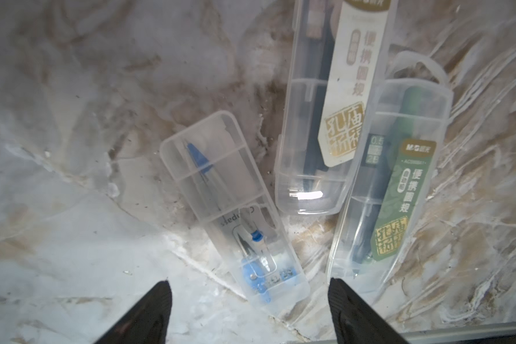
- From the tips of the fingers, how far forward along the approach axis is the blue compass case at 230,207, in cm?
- 4.2 centimeters
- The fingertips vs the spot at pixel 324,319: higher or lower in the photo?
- higher
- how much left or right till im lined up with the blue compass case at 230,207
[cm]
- left: 1.4 centimeters
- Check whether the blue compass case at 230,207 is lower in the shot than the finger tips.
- no
